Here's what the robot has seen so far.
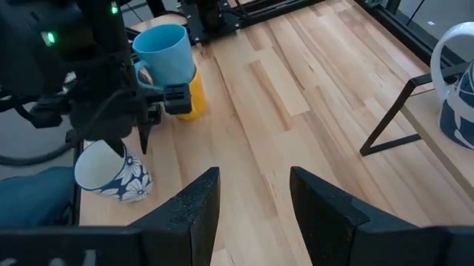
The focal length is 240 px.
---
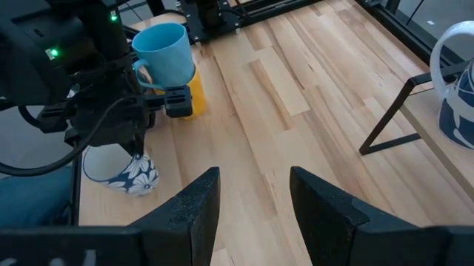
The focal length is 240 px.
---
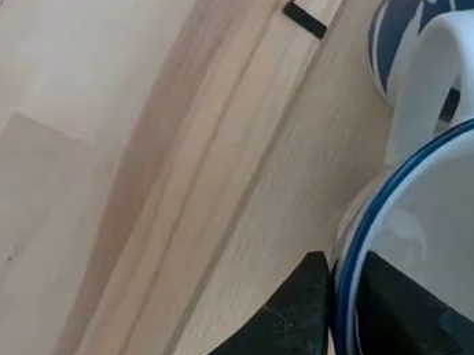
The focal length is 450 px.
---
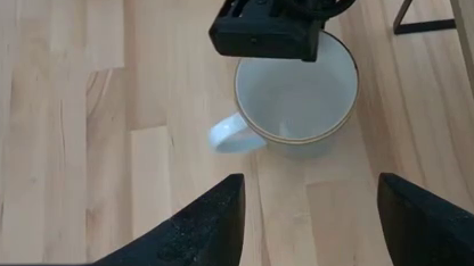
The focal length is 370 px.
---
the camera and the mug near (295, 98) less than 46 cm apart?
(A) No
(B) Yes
B
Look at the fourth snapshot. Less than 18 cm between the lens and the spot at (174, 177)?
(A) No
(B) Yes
A
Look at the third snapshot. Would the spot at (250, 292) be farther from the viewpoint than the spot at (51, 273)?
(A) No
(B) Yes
A
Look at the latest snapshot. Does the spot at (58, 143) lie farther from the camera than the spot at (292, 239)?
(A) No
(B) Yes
B
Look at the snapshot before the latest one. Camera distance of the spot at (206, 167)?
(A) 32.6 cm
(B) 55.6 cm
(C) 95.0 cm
A
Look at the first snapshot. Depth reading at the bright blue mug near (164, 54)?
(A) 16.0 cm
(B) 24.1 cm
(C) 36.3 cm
C
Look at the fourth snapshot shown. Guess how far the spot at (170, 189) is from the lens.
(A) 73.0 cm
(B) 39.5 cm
B
